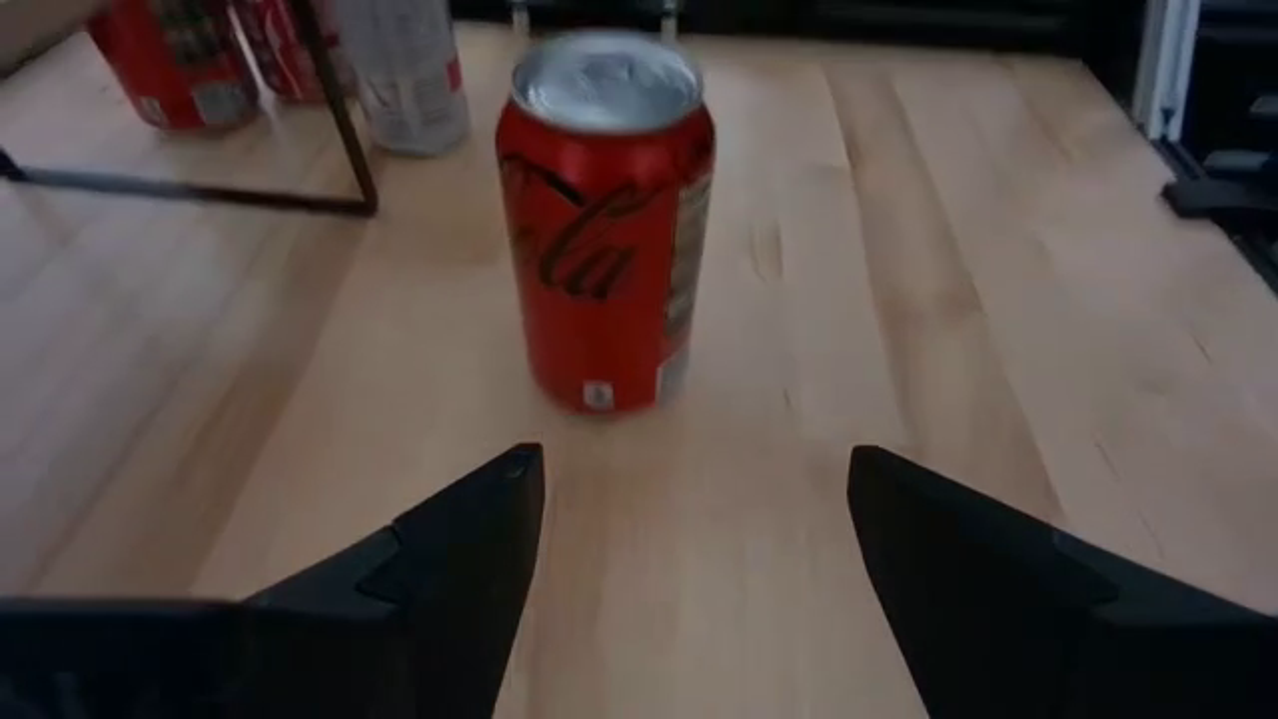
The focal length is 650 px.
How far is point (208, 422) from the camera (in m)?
0.246
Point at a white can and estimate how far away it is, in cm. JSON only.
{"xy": [396, 30], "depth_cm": 31.3}
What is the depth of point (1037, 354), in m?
0.282
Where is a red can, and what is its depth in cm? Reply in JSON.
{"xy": [300, 86], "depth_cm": 38.4}
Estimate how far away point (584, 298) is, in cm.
20.3
